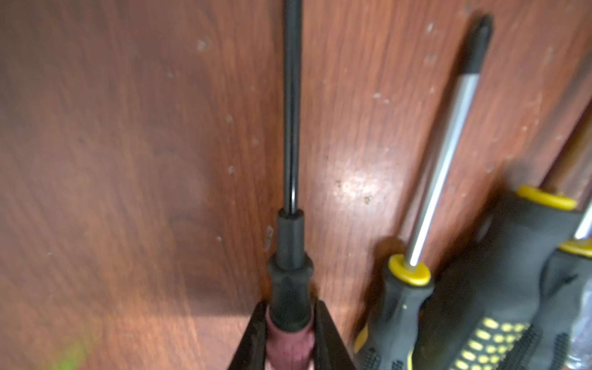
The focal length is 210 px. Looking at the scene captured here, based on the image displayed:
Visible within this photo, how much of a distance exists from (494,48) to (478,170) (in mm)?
36

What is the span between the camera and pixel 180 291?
0.088m

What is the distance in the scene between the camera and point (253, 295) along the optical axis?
9.2 cm

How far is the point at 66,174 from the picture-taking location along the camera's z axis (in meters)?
0.063

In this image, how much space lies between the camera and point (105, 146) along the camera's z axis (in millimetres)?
60

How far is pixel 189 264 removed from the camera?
82mm

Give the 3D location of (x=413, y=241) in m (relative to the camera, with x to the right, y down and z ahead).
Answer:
(0.045, 0.019, 0.077)

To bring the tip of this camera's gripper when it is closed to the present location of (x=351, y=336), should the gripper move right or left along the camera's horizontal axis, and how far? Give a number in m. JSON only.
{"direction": "right", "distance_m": 0.032}

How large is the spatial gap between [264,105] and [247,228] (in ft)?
0.133

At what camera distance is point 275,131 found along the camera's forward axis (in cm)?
6.2

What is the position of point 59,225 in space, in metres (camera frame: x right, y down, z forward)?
(-0.079, 0.012, 0.070)

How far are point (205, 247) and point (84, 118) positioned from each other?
51mm

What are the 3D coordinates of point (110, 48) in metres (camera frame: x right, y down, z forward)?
(-0.045, -0.032, 0.051)

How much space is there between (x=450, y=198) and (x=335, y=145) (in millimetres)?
50

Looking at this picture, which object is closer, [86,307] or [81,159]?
[81,159]

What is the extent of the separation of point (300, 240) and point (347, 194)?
0.022 m

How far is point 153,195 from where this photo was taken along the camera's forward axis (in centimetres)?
6.8

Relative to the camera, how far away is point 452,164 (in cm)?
7.2

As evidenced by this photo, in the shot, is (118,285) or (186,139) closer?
(186,139)

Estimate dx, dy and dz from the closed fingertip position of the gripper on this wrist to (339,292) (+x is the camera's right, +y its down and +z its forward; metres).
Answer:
(0.022, -0.005, 0.001)

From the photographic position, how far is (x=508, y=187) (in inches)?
3.07

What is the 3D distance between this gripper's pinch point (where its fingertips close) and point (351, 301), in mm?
29

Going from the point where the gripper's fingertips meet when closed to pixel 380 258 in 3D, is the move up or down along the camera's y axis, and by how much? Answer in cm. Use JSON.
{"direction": "up", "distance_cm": 2.2}

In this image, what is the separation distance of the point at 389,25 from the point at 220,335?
13.3 cm
